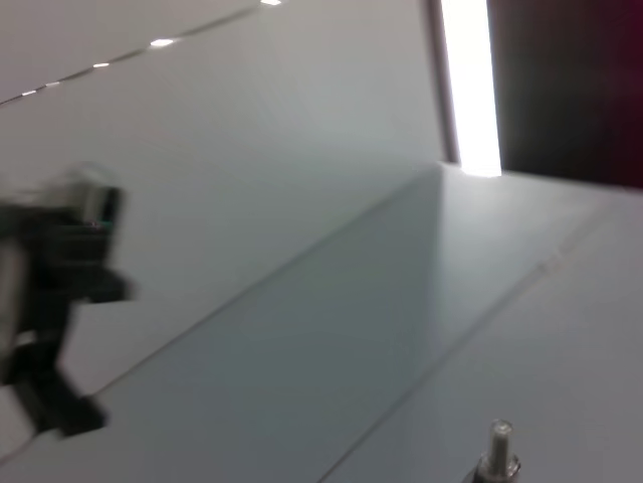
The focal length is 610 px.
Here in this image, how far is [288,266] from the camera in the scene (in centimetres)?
101.5

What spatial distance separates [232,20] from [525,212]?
52.8 cm

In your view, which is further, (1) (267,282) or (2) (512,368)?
(1) (267,282)

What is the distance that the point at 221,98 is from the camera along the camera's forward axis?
0.873 meters

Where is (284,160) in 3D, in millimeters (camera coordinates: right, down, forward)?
(-69, -130, 960)

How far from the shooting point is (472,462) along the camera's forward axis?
0.609 meters

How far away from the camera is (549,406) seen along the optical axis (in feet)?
2.094

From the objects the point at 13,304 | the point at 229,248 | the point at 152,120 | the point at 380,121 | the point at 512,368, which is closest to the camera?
the point at 13,304

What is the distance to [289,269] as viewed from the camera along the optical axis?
3.309 feet

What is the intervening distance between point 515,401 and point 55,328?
1.522 ft

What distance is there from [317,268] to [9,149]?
1.542 ft

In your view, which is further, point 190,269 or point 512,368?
point 190,269

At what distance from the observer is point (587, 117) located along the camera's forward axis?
158.5cm

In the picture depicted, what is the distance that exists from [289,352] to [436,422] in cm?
24.0

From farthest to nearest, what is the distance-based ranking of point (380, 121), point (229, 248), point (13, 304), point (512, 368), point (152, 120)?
point (380, 121)
point (229, 248)
point (152, 120)
point (512, 368)
point (13, 304)

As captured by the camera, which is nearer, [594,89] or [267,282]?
[267,282]

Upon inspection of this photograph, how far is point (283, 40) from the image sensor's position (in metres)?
0.909

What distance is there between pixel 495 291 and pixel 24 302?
1.933 ft

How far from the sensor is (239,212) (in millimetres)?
933

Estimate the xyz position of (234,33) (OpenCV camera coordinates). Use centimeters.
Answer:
(-13.2, -29.4, 86.1)

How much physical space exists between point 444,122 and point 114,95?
618 mm

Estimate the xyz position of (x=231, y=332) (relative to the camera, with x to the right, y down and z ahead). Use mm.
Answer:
(-143, 132, 901)

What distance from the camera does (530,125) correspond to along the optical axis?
5.438ft
